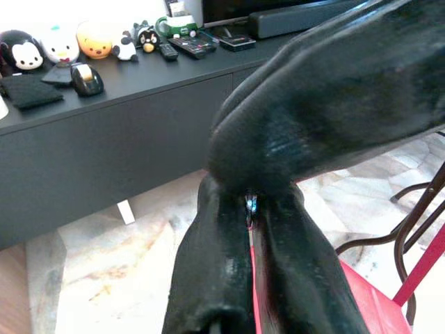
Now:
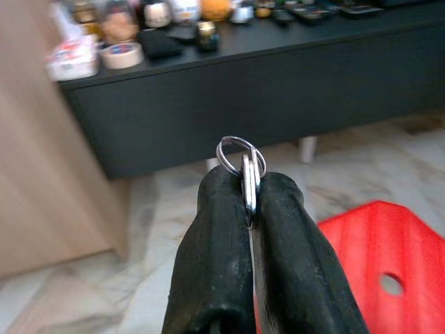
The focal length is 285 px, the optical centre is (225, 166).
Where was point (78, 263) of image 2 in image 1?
out of view
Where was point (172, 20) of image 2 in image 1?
[47, 60]
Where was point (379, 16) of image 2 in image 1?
[254, 47]
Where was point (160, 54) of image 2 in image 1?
[35, 103]
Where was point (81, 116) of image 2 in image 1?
out of view
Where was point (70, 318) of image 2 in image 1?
out of view
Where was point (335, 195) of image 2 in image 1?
hidden
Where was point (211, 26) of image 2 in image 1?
[91, 69]
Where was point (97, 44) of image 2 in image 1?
out of view
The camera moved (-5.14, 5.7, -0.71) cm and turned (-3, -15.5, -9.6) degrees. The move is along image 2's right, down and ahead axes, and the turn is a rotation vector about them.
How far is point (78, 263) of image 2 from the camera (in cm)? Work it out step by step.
In image 1: out of view, so can't triangulate
Depth by eye ≈ 94.1 cm
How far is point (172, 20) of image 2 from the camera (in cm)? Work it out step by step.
In image 1: (47, 60)
Lens distortion: small
Without the rotation = (47, 60) rotated by (3, 15.5, 9.6) degrees = (156, 36)
Parallax in x = 156 - 172 = -16 px
Pixels from centre = 156 - 225 = -69 px
Depth = (focal length * move right - pixels from centre * move ahead) / parallax = (285 * (-5.14) - (-69) * (-0.71)) / (-16) = (-1464.9 - 48.99) / (-16) = -1513.89 / (-16) = 94.6 cm
